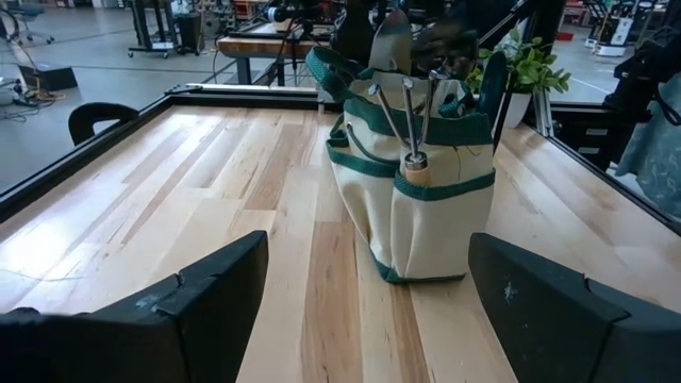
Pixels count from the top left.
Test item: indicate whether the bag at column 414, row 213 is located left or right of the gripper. Right for the bag at column 414, row 213.
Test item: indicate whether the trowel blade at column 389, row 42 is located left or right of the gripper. Right for the trowel blade at column 389, row 42.
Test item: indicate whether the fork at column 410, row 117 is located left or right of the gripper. Right for the fork at column 410, row 117.
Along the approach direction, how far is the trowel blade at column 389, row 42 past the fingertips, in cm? Roughly 26.0 centimeters ahead of the tips.
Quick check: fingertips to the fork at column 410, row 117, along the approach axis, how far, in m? Close to 0.133 meters.
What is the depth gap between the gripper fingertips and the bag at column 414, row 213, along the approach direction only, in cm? 14.1 centimeters ahead.
